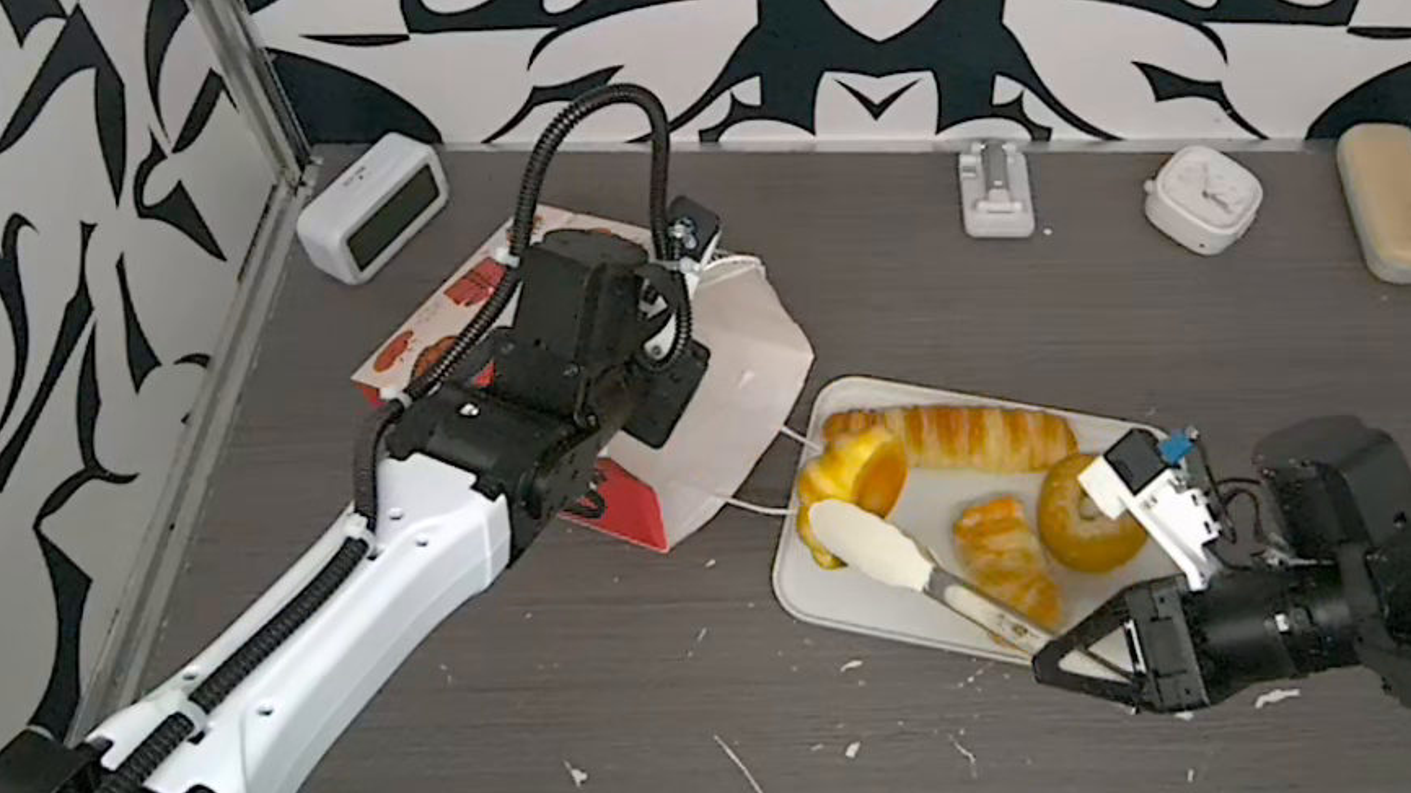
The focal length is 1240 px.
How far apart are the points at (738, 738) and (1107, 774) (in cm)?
25.7
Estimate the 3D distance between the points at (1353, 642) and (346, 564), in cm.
44.8
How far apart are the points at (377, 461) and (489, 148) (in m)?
0.75
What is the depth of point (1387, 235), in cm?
112.4
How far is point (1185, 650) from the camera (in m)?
0.62
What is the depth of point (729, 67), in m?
1.20
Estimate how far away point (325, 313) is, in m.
1.11
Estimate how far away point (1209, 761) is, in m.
0.86
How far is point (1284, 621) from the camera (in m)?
0.62
